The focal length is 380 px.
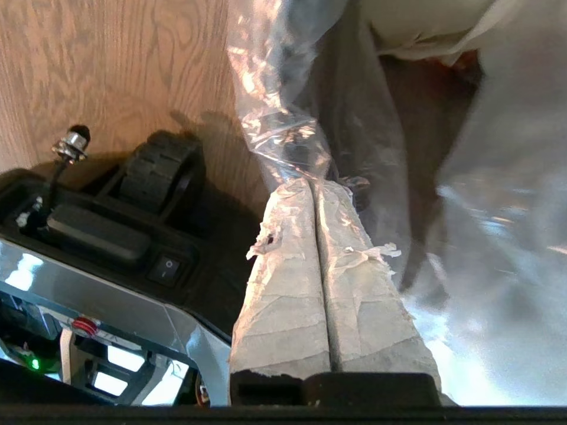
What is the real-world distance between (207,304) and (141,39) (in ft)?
1.003

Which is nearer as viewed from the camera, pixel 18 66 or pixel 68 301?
pixel 68 301

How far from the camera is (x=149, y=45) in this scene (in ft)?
1.410

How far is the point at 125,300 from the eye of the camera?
0.349 metres

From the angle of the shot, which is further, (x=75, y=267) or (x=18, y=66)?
(x=18, y=66)

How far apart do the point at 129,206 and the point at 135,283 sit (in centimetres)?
10.1

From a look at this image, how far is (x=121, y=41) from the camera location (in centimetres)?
43.6

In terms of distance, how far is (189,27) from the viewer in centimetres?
40.4

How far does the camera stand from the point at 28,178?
15.37 inches

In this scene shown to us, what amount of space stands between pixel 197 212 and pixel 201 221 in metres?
0.022

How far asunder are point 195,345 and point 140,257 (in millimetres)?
105

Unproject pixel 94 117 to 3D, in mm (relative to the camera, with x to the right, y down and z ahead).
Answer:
(-269, -135, 535)

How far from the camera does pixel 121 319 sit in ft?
1.250

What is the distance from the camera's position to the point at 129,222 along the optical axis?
387 mm

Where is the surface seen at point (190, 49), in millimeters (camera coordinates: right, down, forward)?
(-104, -181, 421)

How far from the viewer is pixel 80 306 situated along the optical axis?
15.30 inches

